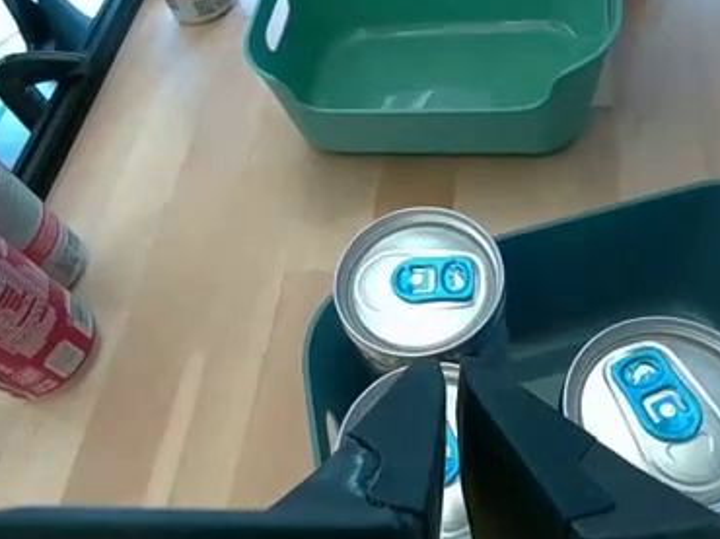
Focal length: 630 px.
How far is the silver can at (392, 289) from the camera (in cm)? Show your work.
True size ≈ 5.2 cm
Edges: (333, 300), (502, 271)
Size in pixels = √((502 − 333)² + (300 − 271)²) = 171 px
Depth = focal length × true size / size in pixels = 630 × 5.2 / 171 = 19.2 cm
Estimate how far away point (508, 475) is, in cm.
7.2
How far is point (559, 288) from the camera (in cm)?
28.5
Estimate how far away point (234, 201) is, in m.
0.41
